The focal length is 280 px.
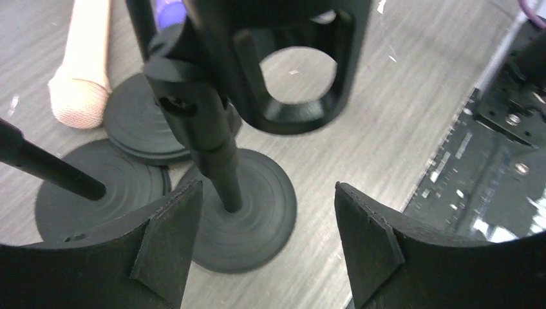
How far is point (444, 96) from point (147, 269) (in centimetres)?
35.4

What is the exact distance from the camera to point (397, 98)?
1.044ft

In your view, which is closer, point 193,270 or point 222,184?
point 222,184

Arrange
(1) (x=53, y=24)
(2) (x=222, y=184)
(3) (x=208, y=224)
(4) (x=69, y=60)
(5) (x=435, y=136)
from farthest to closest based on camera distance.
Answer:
(1) (x=53, y=24)
(5) (x=435, y=136)
(4) (x=69, y=60)
(3) (x=208, y=224)
(2) (x=222, y=184)

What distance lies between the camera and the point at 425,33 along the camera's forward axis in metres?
0.362

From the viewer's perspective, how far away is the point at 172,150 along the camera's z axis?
9.88 inches

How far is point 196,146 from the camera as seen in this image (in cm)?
10.9

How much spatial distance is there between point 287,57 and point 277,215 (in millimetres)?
191

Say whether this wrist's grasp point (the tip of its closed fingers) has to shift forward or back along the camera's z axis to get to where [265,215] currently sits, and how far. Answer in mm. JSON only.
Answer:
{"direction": "forward", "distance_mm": 92}

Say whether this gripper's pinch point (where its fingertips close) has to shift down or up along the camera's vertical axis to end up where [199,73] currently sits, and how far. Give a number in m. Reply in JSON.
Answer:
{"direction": "up", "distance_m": 0.040}

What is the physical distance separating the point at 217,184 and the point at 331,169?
0.145 meters

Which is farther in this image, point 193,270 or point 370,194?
point 370,194

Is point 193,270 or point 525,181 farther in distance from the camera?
point 525,181

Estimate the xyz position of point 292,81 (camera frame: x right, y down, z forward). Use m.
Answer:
(0.023, -0.085, 0.317)

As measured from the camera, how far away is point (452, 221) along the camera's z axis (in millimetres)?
263

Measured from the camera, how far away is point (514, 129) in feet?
0.986

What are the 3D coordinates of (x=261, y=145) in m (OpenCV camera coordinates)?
(-0.012, -0.011, 0.284)

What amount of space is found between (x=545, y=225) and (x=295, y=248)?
234mm

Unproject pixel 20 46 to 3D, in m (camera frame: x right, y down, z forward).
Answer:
(-0.286, -0.125, 0.312)

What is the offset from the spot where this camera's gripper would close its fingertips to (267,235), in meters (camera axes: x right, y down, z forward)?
(-0.002, 0.050, 0.086)

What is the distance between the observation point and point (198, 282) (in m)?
0.232

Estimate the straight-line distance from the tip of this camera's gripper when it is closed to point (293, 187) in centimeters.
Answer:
11.1

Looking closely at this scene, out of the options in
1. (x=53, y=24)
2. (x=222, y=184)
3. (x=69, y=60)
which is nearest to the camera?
(x=222, y=184)

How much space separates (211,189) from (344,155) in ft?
0.451

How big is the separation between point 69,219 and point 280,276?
183 mm

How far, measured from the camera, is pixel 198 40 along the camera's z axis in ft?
0.220

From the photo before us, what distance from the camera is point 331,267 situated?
243 mm
